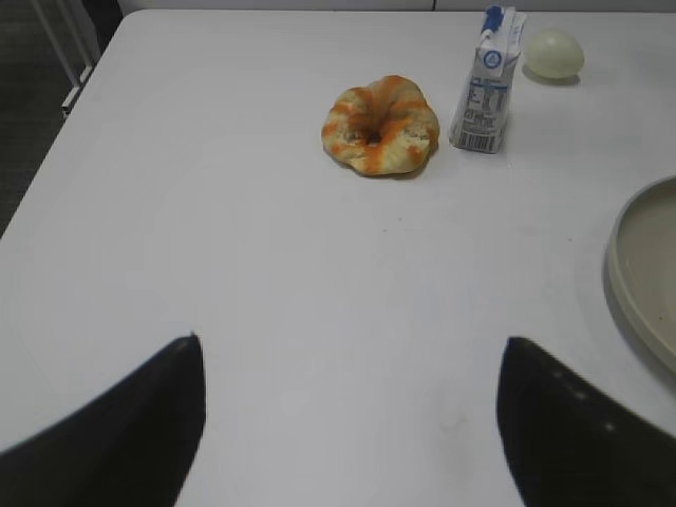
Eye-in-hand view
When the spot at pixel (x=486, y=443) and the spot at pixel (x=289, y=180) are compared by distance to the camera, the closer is the spot at pixel (x=486, y=443).
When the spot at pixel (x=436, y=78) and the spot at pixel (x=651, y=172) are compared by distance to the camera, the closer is the spot at pixel (x=651, y=172).
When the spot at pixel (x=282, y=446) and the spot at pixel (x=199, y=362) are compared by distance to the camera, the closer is the spot at pixel (x=199, y=362).
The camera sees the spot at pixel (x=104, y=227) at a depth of 39.9 cm.
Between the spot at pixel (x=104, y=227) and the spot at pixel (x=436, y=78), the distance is 35.9 cm.
